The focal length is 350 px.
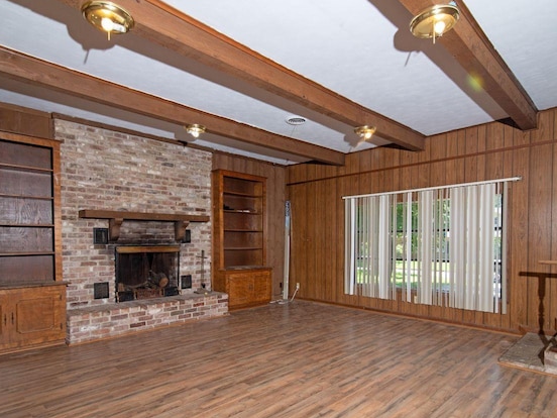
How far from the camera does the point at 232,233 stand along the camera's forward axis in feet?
23.2

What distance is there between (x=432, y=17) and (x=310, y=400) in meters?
2.85

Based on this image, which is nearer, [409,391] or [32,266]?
[409,391]

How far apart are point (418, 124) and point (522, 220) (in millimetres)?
1865

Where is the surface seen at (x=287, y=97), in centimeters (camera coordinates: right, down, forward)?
(8, -109, 346)

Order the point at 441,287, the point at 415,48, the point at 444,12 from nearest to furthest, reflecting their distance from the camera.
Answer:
1. the point at 444,12
2. the point at 415,48
3. the point at 441,287

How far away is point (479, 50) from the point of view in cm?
274

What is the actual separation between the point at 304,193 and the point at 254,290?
2.29 meters

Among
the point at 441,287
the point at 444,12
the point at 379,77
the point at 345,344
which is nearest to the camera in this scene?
the point at 444,12

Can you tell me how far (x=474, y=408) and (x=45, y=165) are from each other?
5.47 meters

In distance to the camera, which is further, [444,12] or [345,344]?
[345,344]

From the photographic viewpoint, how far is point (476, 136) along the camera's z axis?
5.06 metres

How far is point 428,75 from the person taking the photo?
135 inches

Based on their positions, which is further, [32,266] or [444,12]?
[32,266]

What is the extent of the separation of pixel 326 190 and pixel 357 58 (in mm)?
4090

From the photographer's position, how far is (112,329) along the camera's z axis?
15.0ft

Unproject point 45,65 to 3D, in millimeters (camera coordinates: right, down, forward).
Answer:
(-2100, -1298, 3218)

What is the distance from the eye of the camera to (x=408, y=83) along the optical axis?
11.8 ft

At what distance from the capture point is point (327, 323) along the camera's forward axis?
532 centimetres

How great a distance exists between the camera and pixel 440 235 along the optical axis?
529cm

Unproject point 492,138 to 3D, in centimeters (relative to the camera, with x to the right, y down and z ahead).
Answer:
(300, -98, 490)

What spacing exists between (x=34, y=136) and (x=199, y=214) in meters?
2.60

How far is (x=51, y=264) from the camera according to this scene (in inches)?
184
